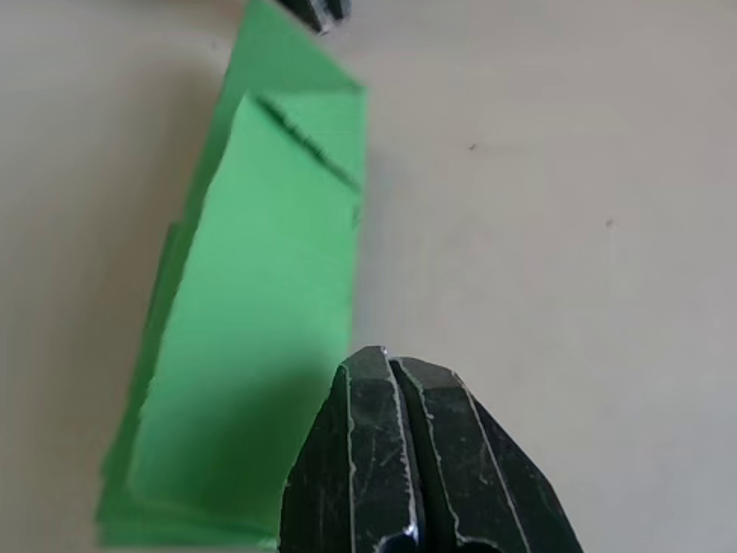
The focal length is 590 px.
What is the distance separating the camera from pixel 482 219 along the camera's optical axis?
16.5cm

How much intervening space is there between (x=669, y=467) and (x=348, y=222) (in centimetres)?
8.9

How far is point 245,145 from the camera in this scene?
4.91 inches

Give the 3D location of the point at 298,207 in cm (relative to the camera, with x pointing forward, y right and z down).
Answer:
(12.6, -1.5, -1.5)

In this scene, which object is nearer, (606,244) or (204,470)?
(204,470)

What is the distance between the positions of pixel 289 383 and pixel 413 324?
4.6cm

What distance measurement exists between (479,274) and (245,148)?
6.7 cm

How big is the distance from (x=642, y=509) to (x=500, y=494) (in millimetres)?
78

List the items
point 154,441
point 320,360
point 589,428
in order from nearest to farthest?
point 154,441, point 320,360, point 589,428

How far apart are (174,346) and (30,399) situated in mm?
45

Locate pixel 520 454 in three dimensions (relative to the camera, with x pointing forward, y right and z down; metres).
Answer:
(0.068, 0.018, 0.021)

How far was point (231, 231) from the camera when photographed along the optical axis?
0.363ft

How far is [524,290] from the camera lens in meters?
0.153

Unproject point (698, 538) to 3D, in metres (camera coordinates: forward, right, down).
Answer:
(0.120, 0.068, 0.054)

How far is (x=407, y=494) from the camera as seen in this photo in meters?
0.060

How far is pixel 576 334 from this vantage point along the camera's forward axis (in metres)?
0.147

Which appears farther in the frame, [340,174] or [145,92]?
[145,92]

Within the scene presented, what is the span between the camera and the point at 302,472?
0.067 meters

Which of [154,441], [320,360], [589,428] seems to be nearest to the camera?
[154,441]

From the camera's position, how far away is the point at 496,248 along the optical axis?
0.525ft

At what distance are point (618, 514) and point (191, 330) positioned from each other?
9.3 centimetres

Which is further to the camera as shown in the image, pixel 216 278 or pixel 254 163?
pixel 254 163

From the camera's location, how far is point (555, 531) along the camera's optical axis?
0.196 ft
